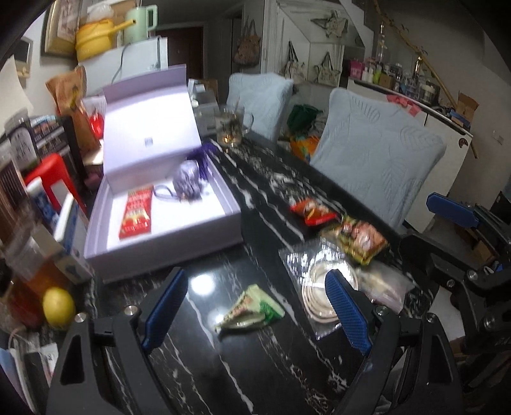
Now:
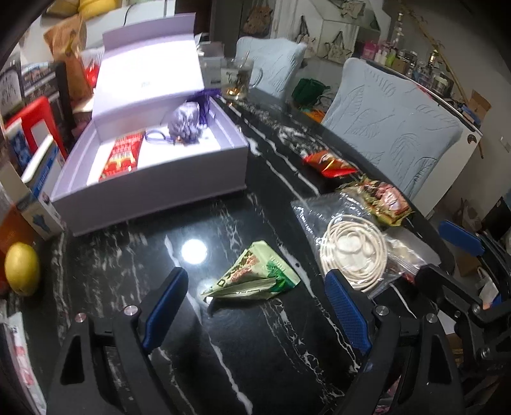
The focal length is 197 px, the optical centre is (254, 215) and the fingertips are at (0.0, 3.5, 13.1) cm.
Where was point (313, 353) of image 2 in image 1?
[298, 365]
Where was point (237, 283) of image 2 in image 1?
[237, 317]
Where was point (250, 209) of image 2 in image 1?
[246, 259]
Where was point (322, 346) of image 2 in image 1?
[304, 360]
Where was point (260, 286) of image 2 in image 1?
[254, 319]
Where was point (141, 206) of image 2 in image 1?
[160, 260]
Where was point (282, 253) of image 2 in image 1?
[272, 292]
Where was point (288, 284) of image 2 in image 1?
[276, 316]
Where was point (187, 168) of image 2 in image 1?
[194, 231]
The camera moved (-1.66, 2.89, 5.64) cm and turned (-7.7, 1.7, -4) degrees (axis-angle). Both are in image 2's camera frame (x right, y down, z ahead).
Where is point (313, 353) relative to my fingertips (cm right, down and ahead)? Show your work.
Match in image 1: (298, 365)
Lens distortion: too large to triangulate
Depth by eye ≈ 12.4 cm
Right of the camera ≈ 4.8 cm
Down from the camera ≈ 11.0 cm
Offset = (right, down, depth) - fingertips = (4.8, 11.0, 12.4) - (0.0, 3.5, 13.1) = (4.8, 7.5, -0.7) cm
Between the fingers? no
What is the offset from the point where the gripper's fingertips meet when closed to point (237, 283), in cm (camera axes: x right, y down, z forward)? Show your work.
Match in image 1: (237, 317)
Lens distortion: too large to triangulate
Depth by eye ≈ 13.7 cm
Right of the camera ≈ -1.3 cm
Down from the camera ≈ 4.9 cm
Offset = (right, down, depth) - fingertips = (-1.3, 4.9, 13.7) - (0.0, 3.5, 13.1) = (-1.3, 1.4, 0.6) cm
Between the fingers? maybe
